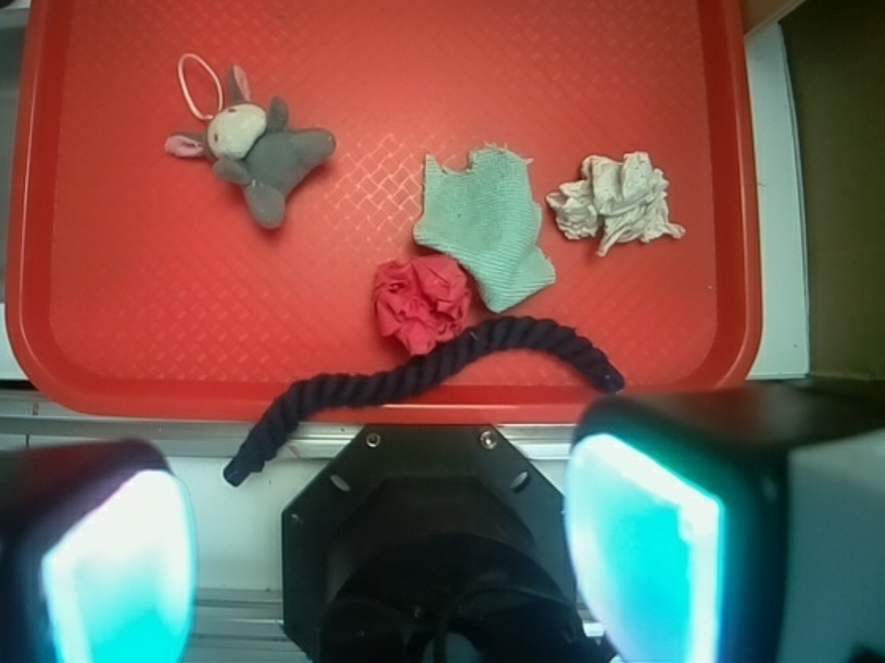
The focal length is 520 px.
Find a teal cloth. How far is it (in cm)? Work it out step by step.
Position in the image: (486, 225)
Endpoints: (467, 168), (496, 313)
Size in pixels = sqrt((496 - 467)**2 + (313 - 168)**2) = 148 px
Real size ~ 7.9 cm
Distance from the camera = focal length * real size / size in pixels = 520 * 7.9 / 148 = 27.8 cm
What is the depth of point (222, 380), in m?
0.282
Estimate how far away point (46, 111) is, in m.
0.283
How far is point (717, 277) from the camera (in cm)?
29.2
